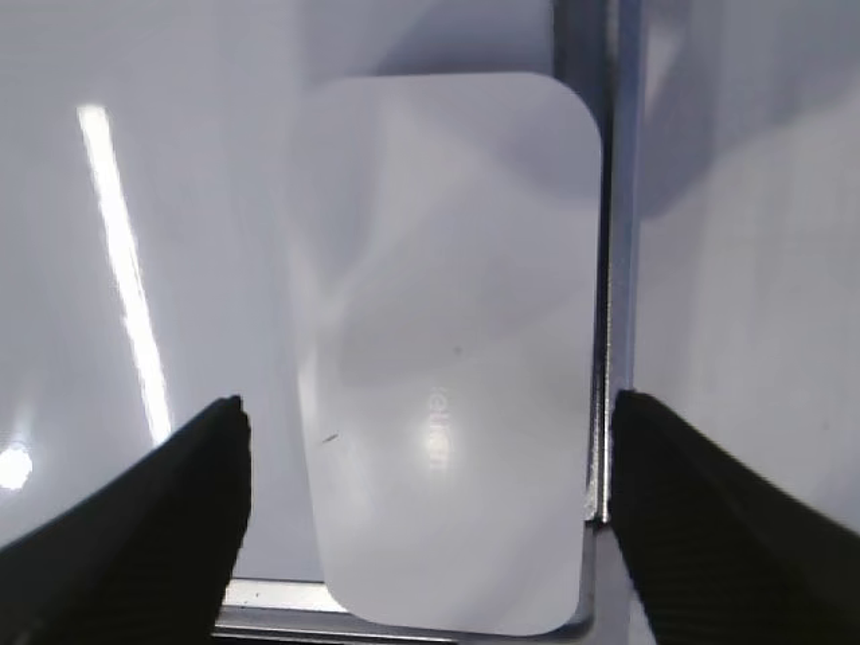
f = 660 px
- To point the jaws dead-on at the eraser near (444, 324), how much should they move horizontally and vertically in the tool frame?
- 0.4 cm right, then 1.1 cm up
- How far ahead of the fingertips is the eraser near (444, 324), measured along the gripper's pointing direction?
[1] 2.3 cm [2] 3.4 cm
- 1
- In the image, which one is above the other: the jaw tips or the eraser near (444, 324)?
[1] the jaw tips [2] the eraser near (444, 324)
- 2
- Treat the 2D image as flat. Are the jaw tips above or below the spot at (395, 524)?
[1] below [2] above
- 2
